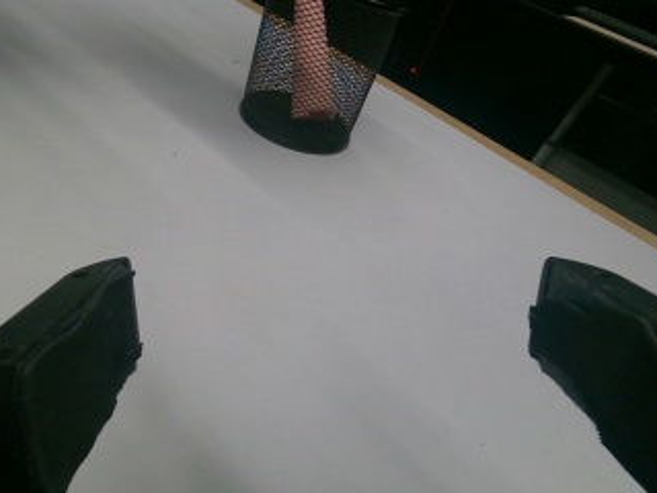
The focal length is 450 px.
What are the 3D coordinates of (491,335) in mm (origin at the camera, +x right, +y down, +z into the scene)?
(77, 43, 218)

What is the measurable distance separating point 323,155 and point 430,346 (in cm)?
15.8

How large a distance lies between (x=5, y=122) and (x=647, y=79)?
111.3 cm

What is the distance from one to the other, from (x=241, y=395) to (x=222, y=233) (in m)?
0.084

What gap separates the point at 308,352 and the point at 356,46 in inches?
7.20

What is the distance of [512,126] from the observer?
5.357 ft

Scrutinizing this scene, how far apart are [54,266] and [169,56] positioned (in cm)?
24.4

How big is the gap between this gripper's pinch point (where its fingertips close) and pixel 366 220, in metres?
0.150

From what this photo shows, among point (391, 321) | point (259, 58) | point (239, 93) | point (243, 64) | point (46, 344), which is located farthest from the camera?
point (243, 64)

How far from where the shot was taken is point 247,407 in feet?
0.482

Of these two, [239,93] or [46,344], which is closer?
[46,344]

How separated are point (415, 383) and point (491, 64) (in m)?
1.763

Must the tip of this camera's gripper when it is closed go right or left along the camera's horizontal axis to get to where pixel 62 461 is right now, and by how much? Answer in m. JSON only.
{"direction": "left", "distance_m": 0.039}

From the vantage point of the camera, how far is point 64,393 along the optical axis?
6.2 centimetres

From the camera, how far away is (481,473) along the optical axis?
0.159m

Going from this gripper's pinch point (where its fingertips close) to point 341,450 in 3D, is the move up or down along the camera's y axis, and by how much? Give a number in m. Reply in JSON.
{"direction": "down", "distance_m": 0.061}

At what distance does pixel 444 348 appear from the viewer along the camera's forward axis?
20.0 cm

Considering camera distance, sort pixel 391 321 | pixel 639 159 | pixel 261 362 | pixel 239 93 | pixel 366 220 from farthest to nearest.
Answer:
pixel 639 159 > pixel 239 93 > pixel 366 220 > pixel 391 321 > pixel 261 362

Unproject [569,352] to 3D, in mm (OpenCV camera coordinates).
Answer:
(45, 20, 86)

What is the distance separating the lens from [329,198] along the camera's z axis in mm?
264

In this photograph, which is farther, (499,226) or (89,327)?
(499,226)

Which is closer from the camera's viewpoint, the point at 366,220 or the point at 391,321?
the point at 391,321

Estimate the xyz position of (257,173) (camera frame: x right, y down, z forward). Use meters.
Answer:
(-0.042, -0.043, 0.259)

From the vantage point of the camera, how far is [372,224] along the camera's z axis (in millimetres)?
258

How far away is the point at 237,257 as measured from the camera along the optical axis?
19.9 centimetres

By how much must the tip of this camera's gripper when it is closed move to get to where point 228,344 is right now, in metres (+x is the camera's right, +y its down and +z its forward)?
(-0.038, 0.030, 0.050)

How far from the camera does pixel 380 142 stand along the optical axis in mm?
355
